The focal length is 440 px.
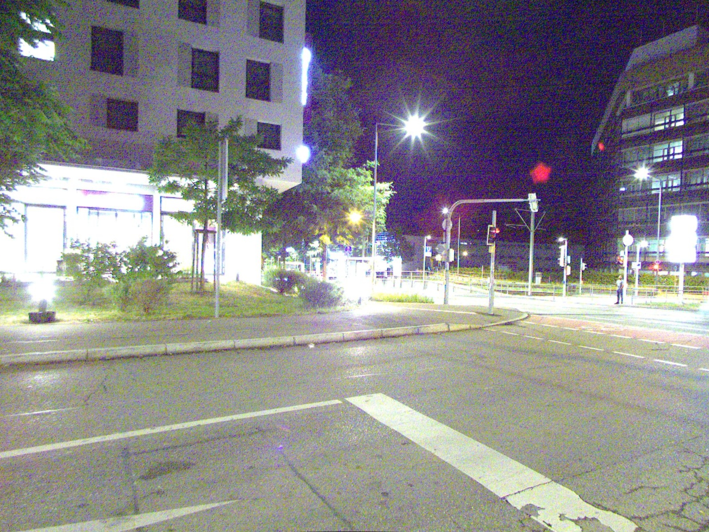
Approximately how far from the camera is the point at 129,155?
1893cm

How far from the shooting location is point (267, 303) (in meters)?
12.0

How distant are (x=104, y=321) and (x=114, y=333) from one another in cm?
109

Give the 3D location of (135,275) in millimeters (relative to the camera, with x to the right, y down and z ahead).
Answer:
(-5617, 233, 11147)

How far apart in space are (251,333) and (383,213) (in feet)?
86.6

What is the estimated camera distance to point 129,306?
1045 cm

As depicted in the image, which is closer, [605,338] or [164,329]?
[164,329]

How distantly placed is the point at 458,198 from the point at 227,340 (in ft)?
57.8

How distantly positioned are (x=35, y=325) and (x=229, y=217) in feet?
21.6

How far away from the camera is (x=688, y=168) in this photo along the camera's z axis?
5237 cm

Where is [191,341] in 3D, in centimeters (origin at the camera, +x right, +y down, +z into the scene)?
(-264, 118, 704)

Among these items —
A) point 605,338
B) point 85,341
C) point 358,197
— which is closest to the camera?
point 85,341

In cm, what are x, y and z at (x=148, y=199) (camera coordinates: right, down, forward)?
(-913, -282, 1929)

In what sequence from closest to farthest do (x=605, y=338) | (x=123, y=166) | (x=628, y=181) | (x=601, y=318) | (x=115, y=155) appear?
(x=605, y=338)
(x=601, y=318)
(x=123, y=166)
(x=115, y=155)
(x=628, y=181)

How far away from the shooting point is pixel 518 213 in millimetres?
38075

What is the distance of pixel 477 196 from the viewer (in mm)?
23277

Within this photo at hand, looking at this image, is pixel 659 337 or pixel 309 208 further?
pixel 309 208

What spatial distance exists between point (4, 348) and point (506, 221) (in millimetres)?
36462

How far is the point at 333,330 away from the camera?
8.59 metres

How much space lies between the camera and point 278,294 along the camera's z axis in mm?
15638

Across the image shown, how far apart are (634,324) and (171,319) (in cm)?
1222

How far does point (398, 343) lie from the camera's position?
26.6ft

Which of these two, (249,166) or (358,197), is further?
(358,197)
